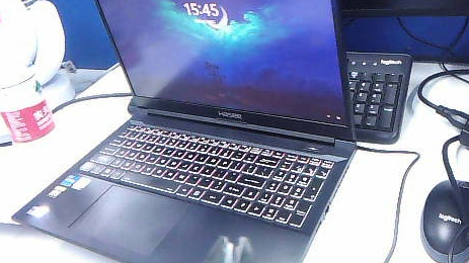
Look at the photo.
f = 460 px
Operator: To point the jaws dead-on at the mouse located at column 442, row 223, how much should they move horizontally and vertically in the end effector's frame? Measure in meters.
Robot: The in-plane displacement from the gripper axis to the mouse located at column 442, row 223 amounts to 0.160 meters right and 0.270 meters down.
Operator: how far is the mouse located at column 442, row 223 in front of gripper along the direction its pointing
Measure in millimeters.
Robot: 232 millimeters ahead.
